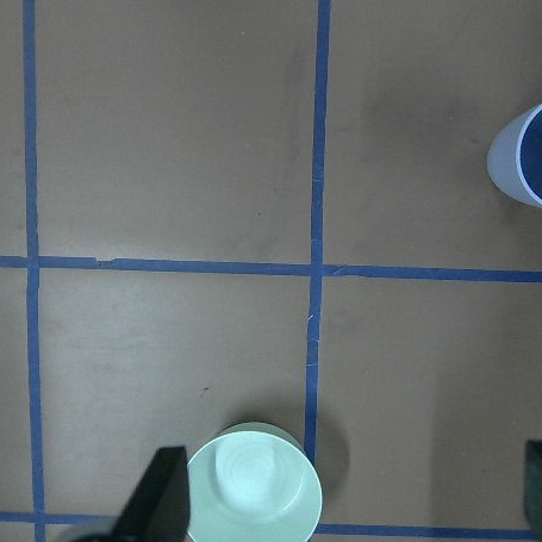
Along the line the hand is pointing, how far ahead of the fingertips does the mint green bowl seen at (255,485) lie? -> Approx. 32.0 cm.
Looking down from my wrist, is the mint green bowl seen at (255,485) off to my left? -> yes
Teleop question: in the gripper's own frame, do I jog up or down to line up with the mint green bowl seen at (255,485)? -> Down.
